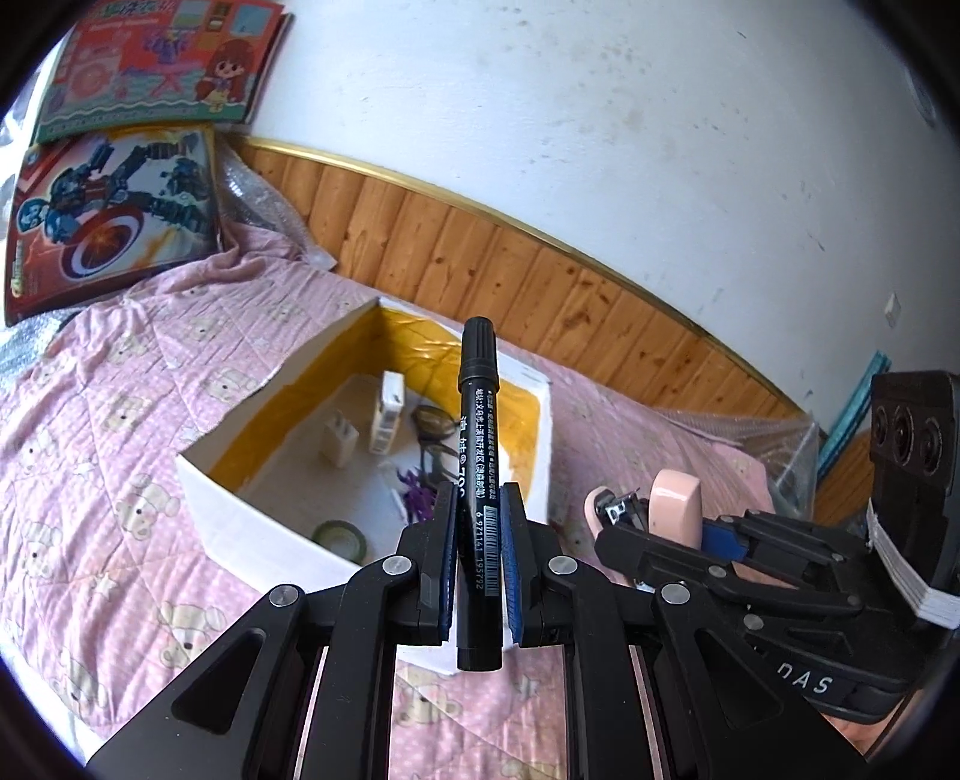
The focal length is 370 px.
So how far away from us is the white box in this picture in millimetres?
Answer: roughly 160 mm
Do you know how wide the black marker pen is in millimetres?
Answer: roughly 13 mm
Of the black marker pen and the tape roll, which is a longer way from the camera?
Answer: the tape roll
